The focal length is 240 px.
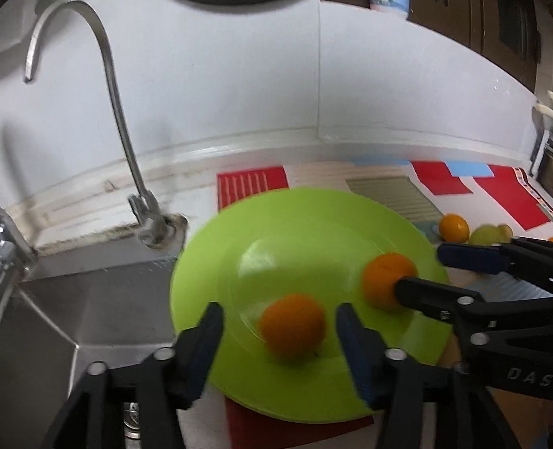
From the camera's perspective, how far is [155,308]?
199 mm

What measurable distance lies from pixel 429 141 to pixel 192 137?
14.93 inches

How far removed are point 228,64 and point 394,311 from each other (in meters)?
0.31

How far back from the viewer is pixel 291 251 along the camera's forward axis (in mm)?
211

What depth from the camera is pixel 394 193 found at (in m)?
0.29

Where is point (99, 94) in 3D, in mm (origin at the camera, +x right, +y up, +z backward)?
(-228, 175, -222)

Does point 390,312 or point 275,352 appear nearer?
point 275,352

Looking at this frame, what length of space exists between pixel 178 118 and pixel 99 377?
0.30 m

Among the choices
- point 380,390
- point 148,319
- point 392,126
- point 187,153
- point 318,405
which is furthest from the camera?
point 392,126

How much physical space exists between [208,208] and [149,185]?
0.341 feet

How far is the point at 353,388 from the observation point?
0.11 meters

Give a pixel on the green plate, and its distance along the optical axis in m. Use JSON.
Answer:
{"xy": [307, 396], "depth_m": 0.109}

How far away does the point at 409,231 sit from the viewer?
0.21 meters

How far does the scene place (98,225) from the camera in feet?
0.92

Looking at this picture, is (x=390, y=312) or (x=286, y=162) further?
(x=286, y=162)

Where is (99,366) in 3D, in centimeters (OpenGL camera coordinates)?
(-6.3, -4.8, -5.8)

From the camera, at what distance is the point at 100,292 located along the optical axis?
0.21 meters

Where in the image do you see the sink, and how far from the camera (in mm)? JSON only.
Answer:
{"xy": [84, 293], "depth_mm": 207}

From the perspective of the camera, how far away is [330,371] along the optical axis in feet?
0.41

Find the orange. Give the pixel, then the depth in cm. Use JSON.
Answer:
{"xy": [293, 330], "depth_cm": 12.6}
